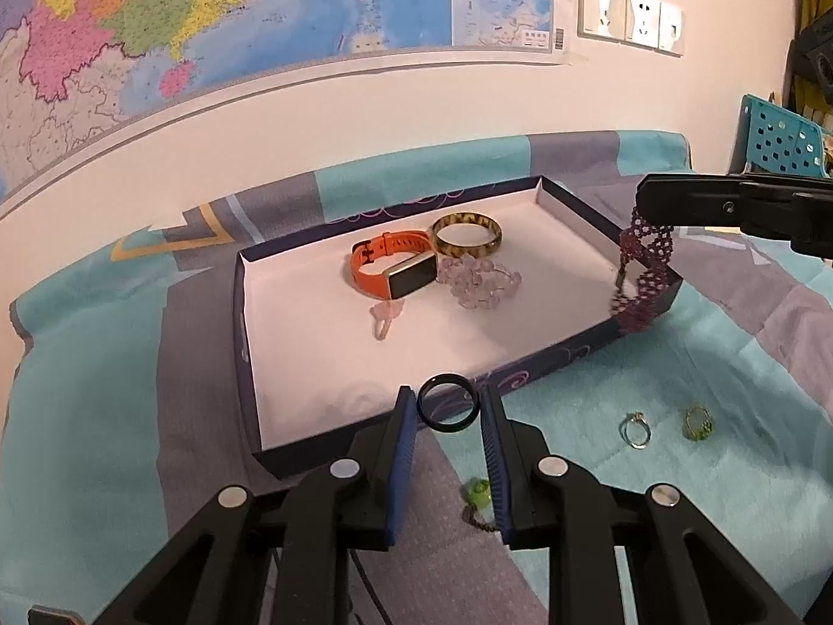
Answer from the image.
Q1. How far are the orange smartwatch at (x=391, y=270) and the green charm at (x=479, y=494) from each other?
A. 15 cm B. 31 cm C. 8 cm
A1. A. 15 cm

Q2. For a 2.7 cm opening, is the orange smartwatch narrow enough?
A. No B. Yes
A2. A. No

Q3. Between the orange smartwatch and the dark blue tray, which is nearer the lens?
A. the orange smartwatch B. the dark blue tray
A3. B. the dark blue tray

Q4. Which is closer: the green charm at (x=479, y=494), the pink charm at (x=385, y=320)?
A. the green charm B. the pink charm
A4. A. the green charm

